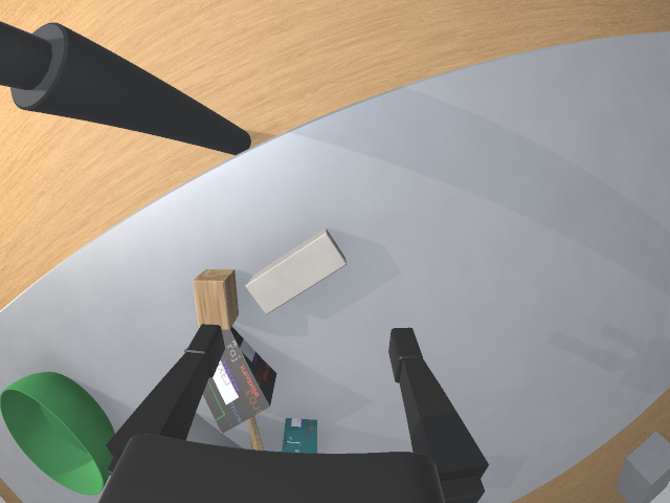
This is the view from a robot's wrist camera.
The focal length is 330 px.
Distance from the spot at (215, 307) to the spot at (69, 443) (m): 0.36
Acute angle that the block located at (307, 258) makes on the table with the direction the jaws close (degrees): 33
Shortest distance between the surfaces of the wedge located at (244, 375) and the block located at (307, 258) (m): 0.04
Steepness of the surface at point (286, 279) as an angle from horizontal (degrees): 0
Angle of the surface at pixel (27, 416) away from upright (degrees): 14
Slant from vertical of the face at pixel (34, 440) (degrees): 8
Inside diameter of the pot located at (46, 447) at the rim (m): 0.16
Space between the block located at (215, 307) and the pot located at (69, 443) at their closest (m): 0.19
